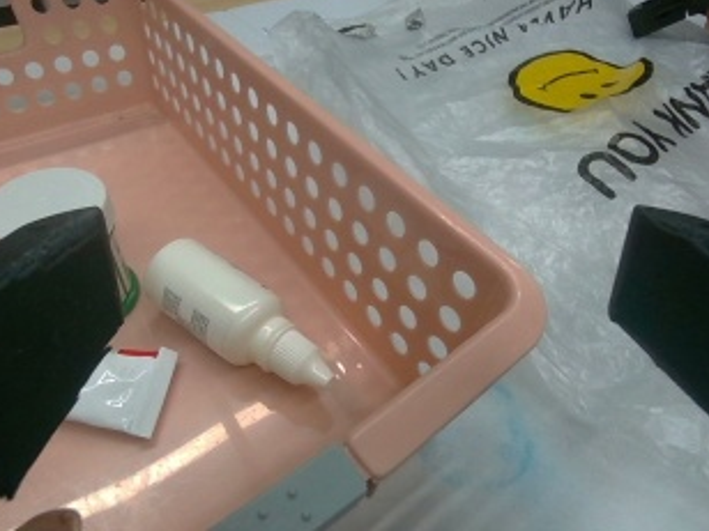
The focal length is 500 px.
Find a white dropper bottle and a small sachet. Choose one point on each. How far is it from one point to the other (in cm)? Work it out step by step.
White dropper bottle: pixel (229, 313), depth ≈ 17.9 cm
Small sachet: pixel (123, 394), depth ≈ 17.7 cm
Gap in the image plane ≈ 4.7 cm
Depth gap = 17.9 − 17.7 = 0.2 cm
Distance = √(gap in the image plane² + depth gap²) = √(4.7² + 0.2²) = 4.7 cm
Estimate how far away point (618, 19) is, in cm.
43.9
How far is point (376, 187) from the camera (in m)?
0.161
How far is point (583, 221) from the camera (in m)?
0.267
